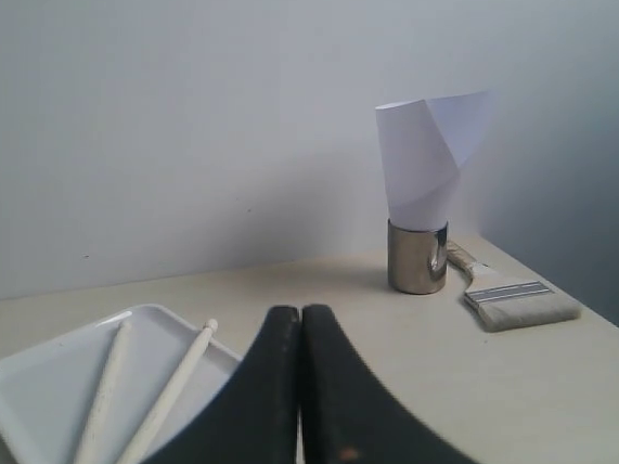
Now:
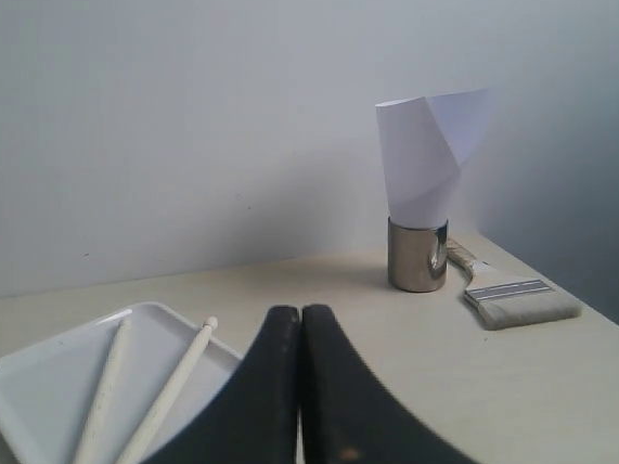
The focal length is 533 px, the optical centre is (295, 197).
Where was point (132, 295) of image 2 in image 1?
[132, 297]
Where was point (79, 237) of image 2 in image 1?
[79, 240]
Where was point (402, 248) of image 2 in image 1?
[402, 250]
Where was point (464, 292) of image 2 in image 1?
[464, 294]
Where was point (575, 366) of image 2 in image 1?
[575, 368]
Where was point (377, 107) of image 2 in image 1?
[377, 110]
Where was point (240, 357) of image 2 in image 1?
[239, 358]
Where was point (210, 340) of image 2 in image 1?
[210, 343]
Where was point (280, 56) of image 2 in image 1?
[280, 59]
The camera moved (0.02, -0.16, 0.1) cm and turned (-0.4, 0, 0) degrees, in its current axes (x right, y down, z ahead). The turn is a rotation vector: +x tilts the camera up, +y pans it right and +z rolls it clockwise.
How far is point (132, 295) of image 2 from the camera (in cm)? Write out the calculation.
Same point in image 1: (132, 297)
Lens distortion: small
With the camera's turn undone = (132, 297) rotated by (0.4, 0, 0) degrees = (132, 293)
Shift in y = 293 - 295 = -2 px, too small to triangulate
Depth ≈ 65.7 cm
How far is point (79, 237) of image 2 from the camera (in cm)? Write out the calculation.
Same point in image 1: (79, 240)
Lens distortion: small
With the camera's turn undone = (79, 240) rotated by (0.4, 0, 0) degrees = (79, 236)
Shift in y = 236 - 237 = -1 px, too small to triangulate
Depth ≈ 66.1 cm
